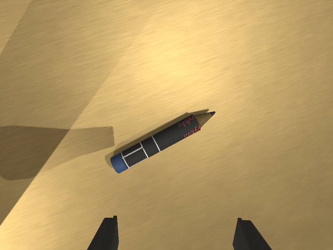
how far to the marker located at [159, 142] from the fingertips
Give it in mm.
104

